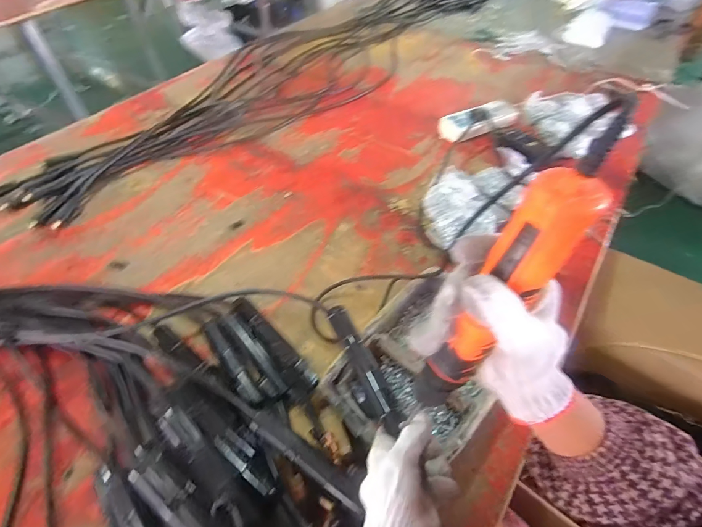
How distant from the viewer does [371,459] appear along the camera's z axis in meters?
0.373

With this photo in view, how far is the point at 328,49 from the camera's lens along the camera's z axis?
1.240 m

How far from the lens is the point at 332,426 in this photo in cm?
48.2

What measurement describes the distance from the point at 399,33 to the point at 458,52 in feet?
0.794

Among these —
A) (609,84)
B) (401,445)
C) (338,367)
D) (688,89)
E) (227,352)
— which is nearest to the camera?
(401,445)

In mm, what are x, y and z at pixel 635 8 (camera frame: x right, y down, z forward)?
(1057, -947, 1379)

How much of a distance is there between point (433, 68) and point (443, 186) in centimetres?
59.7

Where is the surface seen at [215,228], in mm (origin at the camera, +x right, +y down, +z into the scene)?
(-260, -67, 713)

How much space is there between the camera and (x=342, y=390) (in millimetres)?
467

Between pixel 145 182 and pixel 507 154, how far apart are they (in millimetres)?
780

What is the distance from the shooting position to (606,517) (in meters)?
0.284

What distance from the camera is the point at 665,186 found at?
1991 millimetres

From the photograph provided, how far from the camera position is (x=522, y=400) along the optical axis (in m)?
0.269

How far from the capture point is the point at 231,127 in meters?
0.938

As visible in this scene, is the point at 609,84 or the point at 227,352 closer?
the point at 227,352

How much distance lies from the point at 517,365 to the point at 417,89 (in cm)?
100.3

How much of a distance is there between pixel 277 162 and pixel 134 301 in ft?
1.400

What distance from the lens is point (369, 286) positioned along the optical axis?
62.7cm

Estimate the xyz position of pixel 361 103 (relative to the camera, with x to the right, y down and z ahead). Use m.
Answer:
(0.028, -0.448, 1.038)

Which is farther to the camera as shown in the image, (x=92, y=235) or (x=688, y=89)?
(x=688, y=89)

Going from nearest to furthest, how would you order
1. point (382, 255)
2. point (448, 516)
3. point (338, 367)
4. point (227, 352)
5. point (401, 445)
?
point (401, 445) → point (448, 516) → point (338, 367) → point (227, 352) → point (382, 255)

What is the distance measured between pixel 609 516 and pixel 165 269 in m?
0.663
